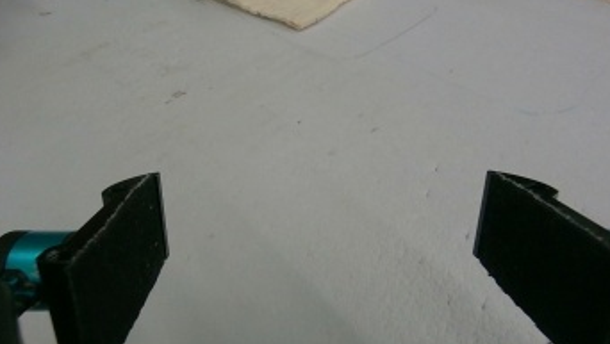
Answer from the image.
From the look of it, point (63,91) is 25 cm from the camera.
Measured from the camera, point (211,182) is 20 cm away.
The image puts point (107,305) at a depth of 7 cm.
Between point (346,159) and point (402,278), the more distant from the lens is point (346,159).
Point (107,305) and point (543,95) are 28 cm apart.
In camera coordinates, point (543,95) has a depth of 26 cm.
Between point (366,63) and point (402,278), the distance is 17 cm.
